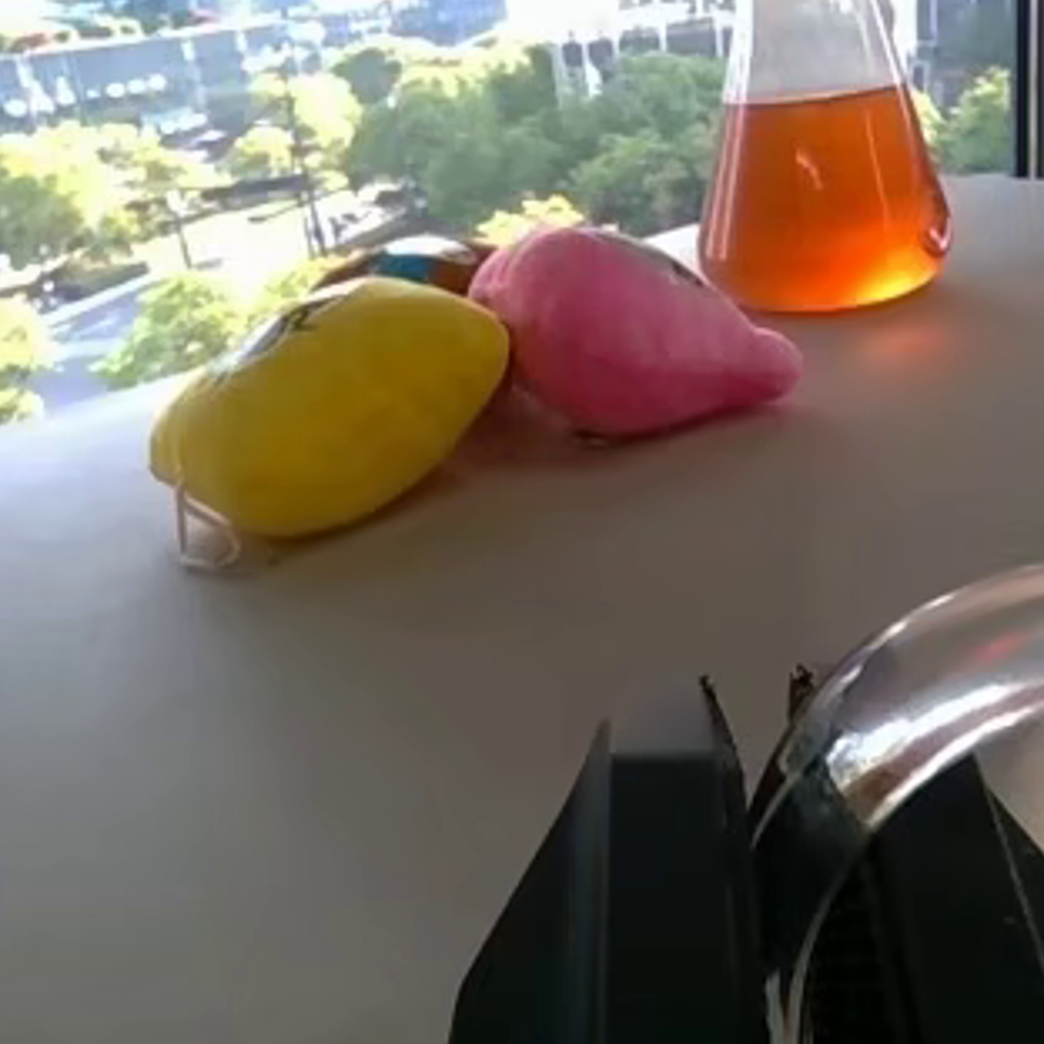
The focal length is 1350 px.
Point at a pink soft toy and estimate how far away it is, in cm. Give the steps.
Location: (627, 342)
Opposite edges: (496, 251), (720, 411)
Apparent size = √((720 - 496)² + (411 - 251)²) = 275 px
Physical size ≈ 7.8 cm
Depth = focal length × physical size / apparent size = 1350 × 7.8 / 275 = 38.3 cm
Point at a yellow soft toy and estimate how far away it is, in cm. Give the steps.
Location: (292, 436)
Opposite edges: (267, 322), (386, 501)
Apparent size = √((386 - 267)² + (501 - 322)²) = 215 px
Physical size ≈ 5.6 cm
Depth = focal length × physical size / apparent size = 1350 × 5.6 / 215 = 35.2 cm
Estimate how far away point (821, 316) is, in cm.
47.2
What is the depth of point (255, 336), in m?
0.350
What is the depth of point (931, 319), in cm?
44.7
